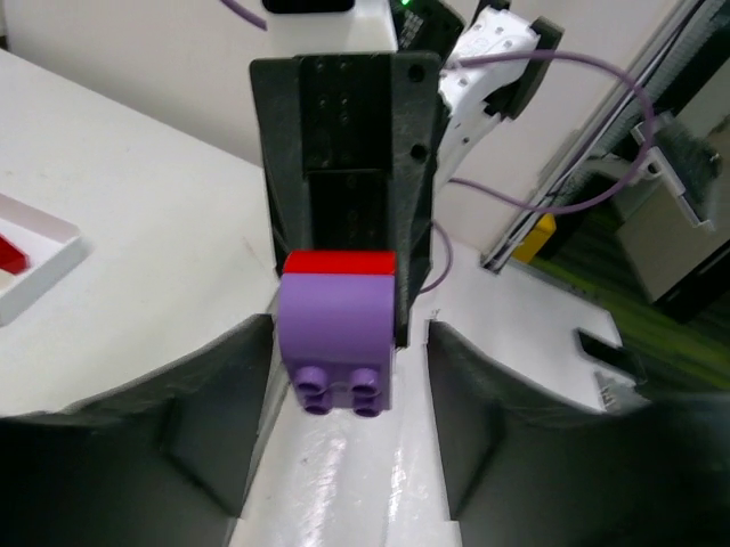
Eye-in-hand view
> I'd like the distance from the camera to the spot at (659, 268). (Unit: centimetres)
About 350 cm.
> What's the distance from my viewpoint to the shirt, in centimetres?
Not in frame.
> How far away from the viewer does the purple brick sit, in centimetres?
About 12 cm.
